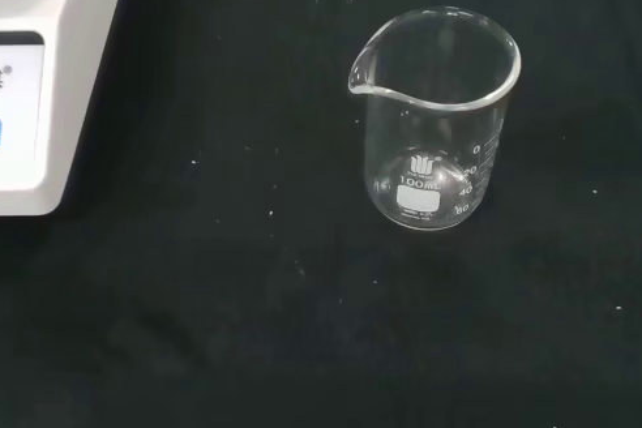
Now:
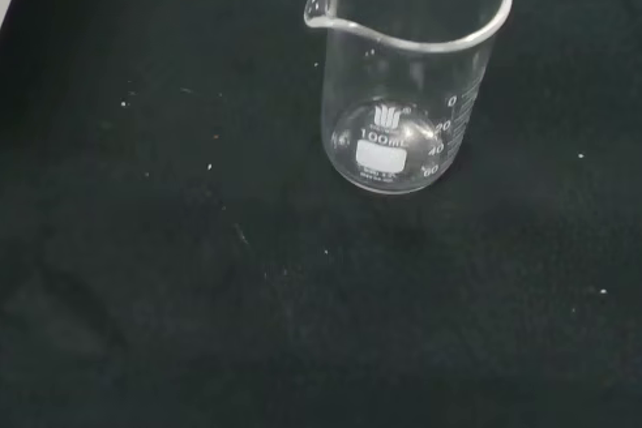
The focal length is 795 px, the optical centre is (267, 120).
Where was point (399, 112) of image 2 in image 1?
[432, 160]
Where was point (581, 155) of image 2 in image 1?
[595, 191]
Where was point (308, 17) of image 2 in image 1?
[351, 86]
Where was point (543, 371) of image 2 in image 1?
[568, 378]
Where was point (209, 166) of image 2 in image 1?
[270, 212]
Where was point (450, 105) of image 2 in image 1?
[475, 152]
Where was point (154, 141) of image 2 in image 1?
[222, 193]
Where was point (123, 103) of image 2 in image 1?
[193, 161]
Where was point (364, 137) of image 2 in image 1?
[403, 183]
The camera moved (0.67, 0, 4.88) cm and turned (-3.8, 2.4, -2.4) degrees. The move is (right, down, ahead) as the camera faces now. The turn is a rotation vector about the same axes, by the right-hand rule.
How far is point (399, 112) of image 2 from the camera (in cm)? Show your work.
In image 1: (432, 160)
Lens distortion: small
Corrected for the turn = (432, 160) rotated by (3.8, -2.4, 2.4) degrees = (397, 113)
Disparity in x = 397 - 399 = -2 px, too small to triangulate
Depth by eye: about 24.4 cm
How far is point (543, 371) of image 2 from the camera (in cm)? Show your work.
In image 1: (568, 378)
Lens distortion: small
Corrected for the turn = (568, 378) rotated by (3.8, -2.4, 2.4) degrees = (516, 329)
Disparity in y = 329 - 371 = -42 px
Pixels from centre = 329 - 120 = 209 px
Depth = (focal length * move down - pixels from centre * move ahead) / disparity = (795 * 0 - 209 * 4.88) / (-42) = (0 - 1019.92) / (-42) = -1019.92 / (-42) = 24.3 cm
